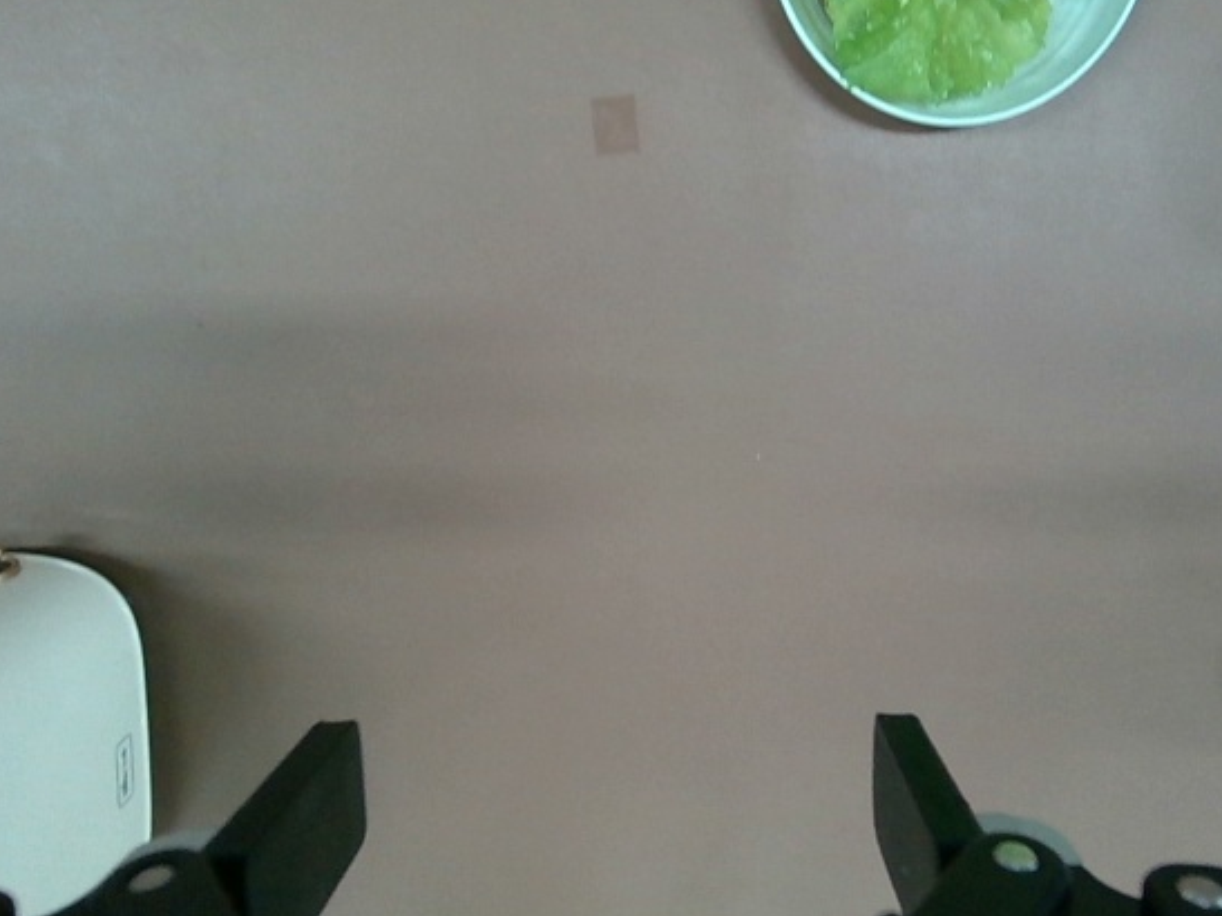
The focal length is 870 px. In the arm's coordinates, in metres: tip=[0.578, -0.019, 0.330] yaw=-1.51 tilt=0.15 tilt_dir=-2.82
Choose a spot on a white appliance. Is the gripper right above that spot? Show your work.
White appliance: at (52, 704)
Spot straight below the gripper: (636, 384)
Offset right in the image ≈ -0.297 m
Offset up in the image ≈ -0.138 m
Image right, in the arm's axes = (cos(yaw), sin(yaw)) = (cos(-1.51), sin(-1.51)) = (0.061, -0.998)
Image up, in the arm's axes = (-sin(yaw), cos(yaw)) = (0.998, 0.061)
Move = offset right × image right + offset up × image up = -0.297 × (0.061, -0.998) + (-0.138) × (0.998, 0.061) = (-0.156, 0.288) m
Goal = tip + move = (0.578, -0.019) + (-0.156, 0.288) = (0.422, 0.269) m
Distance to move = √((-0.156)² + 0.288²) = 0.328 m
Lined up (within 0.02 m)? 0.328 ≥ 0.02, so no
